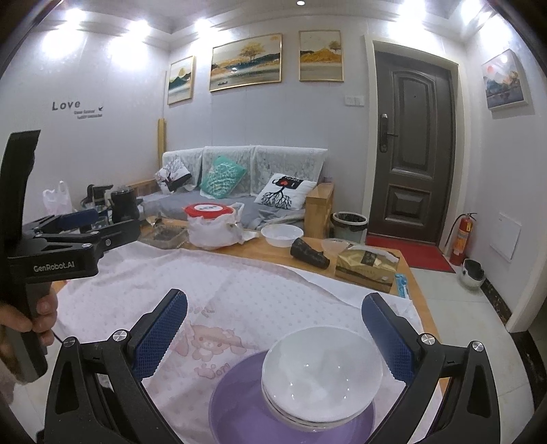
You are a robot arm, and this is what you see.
> What depth would a depth sensor at the camera report for the pink cartoon tablecloth at pixel column 239, row 293, in mm? Answer in JSON.
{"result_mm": 455}
> Can you tell if the purple plate at pixel column 239, row 409 is closer to the camera than point column 174, row 262? Answer in JSON.
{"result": true}
> Is point column 179, row 394 at a shallower depth than point column 174, row 231? Answer in JSON.
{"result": true}
> Give the depth of point column 429, row 171 relative to the camera. [mm] Answer in JSON.
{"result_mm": 1591}
> Please determine how far apart the purple plate at pixel column 239, row 409 and the pink cartoon tablecloth at pixel column 239, row 293 are. [mm] Answer in JSON.
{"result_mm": 279}
